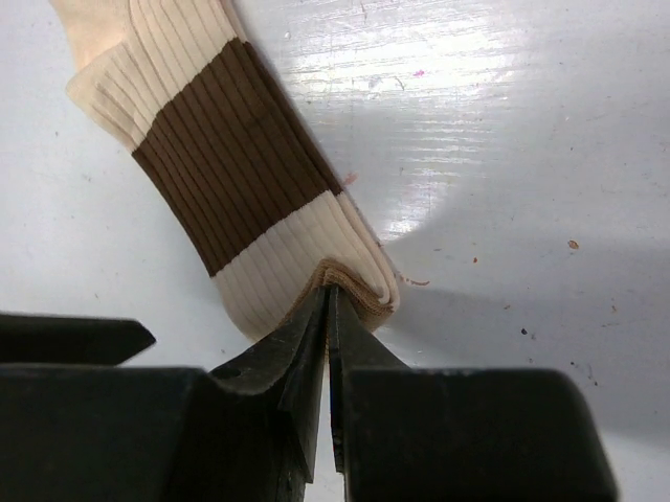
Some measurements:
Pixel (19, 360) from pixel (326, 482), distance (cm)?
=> I get 14.0 cm.
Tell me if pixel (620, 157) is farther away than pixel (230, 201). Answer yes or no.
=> No.
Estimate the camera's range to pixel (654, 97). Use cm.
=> Approximately 9.7 cm.
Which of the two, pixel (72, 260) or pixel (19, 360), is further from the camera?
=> Pixel (72, 260) is the farther one.
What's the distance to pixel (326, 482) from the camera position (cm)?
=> It's 19.8 cm away.
